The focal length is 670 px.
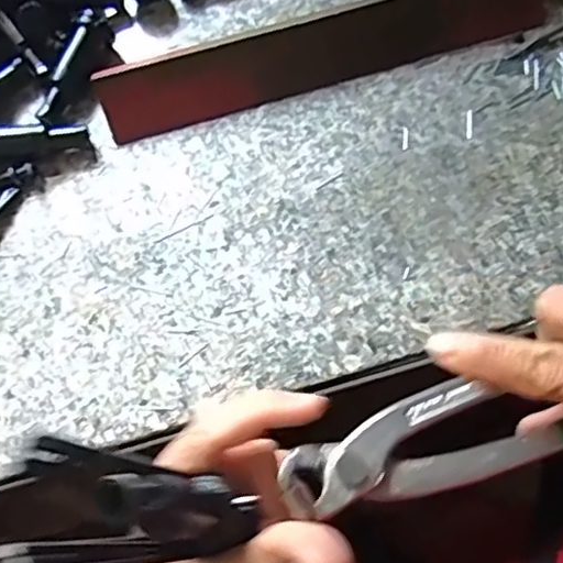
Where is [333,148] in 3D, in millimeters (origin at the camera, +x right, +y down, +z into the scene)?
(29, -73, 384)

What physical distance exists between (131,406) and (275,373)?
0.074 meters

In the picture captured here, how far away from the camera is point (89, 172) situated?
1.253 ft

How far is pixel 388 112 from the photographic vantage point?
0.392m

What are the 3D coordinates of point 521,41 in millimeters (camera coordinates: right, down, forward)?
(142, -140, 409)

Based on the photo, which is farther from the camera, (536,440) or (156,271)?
(156,271)

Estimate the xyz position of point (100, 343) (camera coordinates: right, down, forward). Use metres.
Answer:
(-0.093, 0.033, 0.344)

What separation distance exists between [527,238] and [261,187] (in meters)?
0.147

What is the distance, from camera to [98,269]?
1.180 ft

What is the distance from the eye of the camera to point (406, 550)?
53.6 centimetres

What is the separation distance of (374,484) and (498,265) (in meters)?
0.173

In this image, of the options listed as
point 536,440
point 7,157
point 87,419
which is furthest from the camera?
point 7,157

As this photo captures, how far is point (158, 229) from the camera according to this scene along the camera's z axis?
0.368 meters

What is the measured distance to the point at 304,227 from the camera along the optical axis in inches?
14.40

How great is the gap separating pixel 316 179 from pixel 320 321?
8.3cm

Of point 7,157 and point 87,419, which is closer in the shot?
point 87,419

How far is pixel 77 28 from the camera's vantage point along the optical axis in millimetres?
390

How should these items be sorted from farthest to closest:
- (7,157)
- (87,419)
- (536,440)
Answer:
1. (7,157)
2. (87,419)
3. (536,440)

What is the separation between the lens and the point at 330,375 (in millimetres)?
335

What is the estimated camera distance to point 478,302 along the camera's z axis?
34.7 centimetres

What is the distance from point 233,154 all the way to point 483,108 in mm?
146

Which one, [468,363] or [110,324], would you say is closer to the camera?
[468,363]

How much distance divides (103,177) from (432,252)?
0.185 meters
